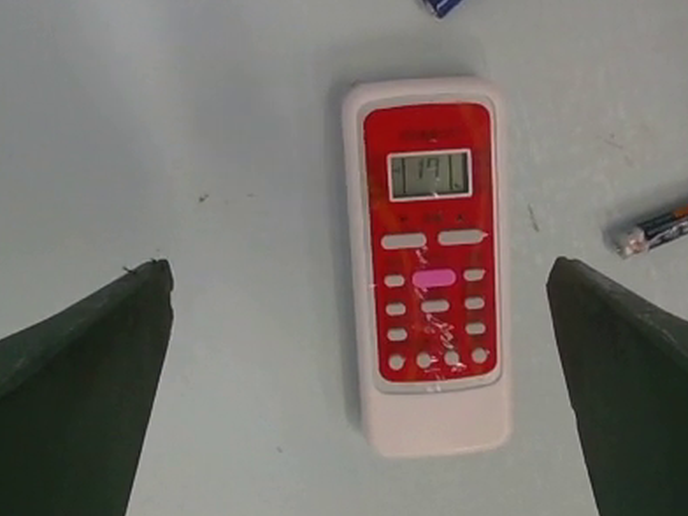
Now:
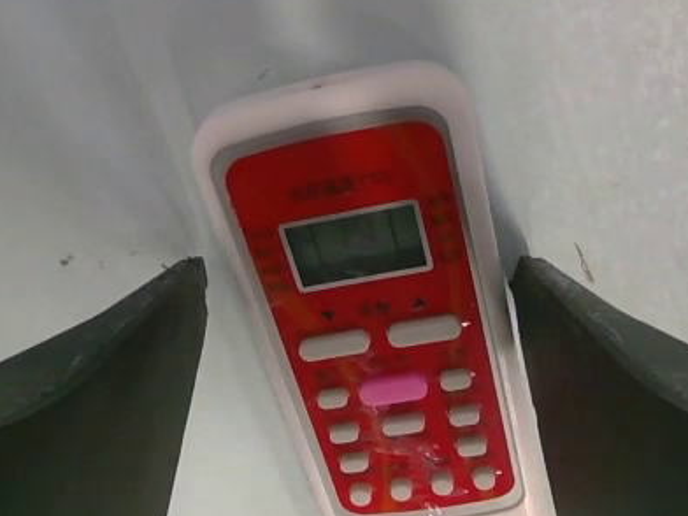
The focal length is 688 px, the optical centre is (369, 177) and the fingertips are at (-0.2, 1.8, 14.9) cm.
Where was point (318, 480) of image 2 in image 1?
[368, 349]
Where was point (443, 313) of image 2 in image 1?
[472, 226]
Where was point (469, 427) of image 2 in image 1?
[475, 312]
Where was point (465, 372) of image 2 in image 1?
[480, 271]
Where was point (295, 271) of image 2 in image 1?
[390, 186]
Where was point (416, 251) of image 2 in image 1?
[462, 183]
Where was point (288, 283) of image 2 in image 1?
[384, 194]
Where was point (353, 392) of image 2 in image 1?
[408, 278]
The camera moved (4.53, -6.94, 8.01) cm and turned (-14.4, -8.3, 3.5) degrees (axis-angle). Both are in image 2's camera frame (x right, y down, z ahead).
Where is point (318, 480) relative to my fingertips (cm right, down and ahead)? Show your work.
In image 1: (368, 349)
Lens distortion: small
With the camera's turn undone = (368, 349) rotated by (14.4, 8.3, -3.5) degrees = (472, 170)
Shift in y = 170 - 480 = -310 px
Pixels from centre = 170 - 177 = -7 px
Depth = (focal length * move down - pixels from centre * move ahead) / shift = (688 * (-6.94) - (-7) * 8.01) / (-310) = (-4774.72 - (-56.07)) / (-310) = -4718.65 / (-310) = 15.2 cm
Right of the camera = (x - centre x) * depth / focal length = (318 - 369) * 15.2 / 688 = -1.1 cm
Down from the camera = (y - centre y) * depth / focal length = (480 - 177) * 15.2 / 688 = 6.7 cm
Offset = (right, down, depth) - fingertips = (-1.1, 6.7, 15.2) - (-0.2, 1.8, 14.9) = (-0.9, 4.9, 0.3) cm
Between the fingers? no
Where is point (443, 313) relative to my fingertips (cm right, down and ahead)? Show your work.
In image 1: (472, 226)
Lens distortion: small
With the camera's turn undone = (472, 226) rotated by (14.4, 8.3, -3.5) degrees = (577, 40)
Shift in y = 40 - 313 = -273 px
Pixels from centre = 40 - 177 = -137 px
Depth = (focal length * move down - pixels from centre * move ahead) / shift = (688 * (-6.94) - (-137) * 8.01) / (-273) = (-4774.72 - (-1097.37)) / (-273) = -3677.35 / (-273) = 13.5 cm
Right of the camera = (x - centre x) * depth / focal length = (443 - 369) * 13.5 / 688 = 1.5 cm
Down from the camera = (y - centre y) * depth / focal length = (313 - 177) * 13.5 / 688 = 2.7 cm
Offset = (right, down, depth) - fingertips = (1.5, 2.7, 13.5) - (-0.2, 1.8, 14.9) = (1.7, 0.9, -1.4) cm
Between the fingers? yes
